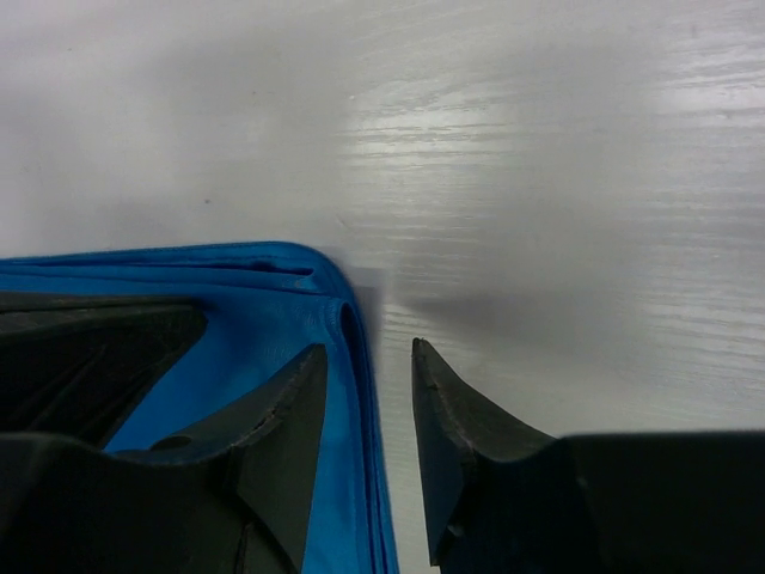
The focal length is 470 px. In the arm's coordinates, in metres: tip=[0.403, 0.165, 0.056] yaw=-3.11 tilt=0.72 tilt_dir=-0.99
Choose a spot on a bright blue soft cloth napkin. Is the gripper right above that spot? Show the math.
Bright blue soft cloth napkin: pixel (275, 299)
Spot straight below the gripper: (397, 327)
Offset right in the image ≈ -0.048 m
Offset up in the image ≈ 0.007 m
Image right, in the arm's axes = (cos(yaw), sin(yaw)) = (cos(-3.11), sin(-3.11)) = (-1.000, -0.032)
Image up, in the arm's axes = (-sin(yaw), cos(yaw)) = (0.032, -1.000)
Move = offset right * image right + offset up * image up = -0.048 * (-1.000, -0.032) + 0.007 * (0.032, -1.000) = (0.048, -0.005) m
Goal = tip + move = (0.403, 0.165) + (0.048, -0.005) = (0.451, 0.160) m
Length of the move = sqrt(0.048^2 + (-0.005)^2) = 0.048 m
Lined up (within 0.02 m)? 0.048 >= 0.02, so no
